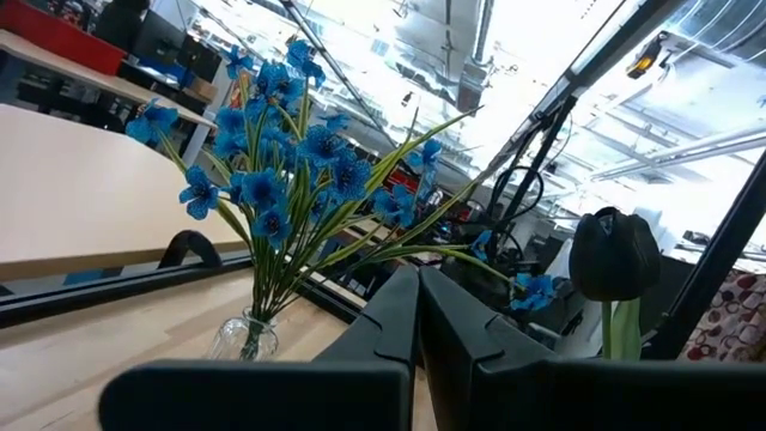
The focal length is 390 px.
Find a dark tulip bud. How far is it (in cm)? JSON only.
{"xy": [615, 252], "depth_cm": 18.2}
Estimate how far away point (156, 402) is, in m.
0.035
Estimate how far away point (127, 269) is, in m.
0.596
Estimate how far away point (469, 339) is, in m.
0.066
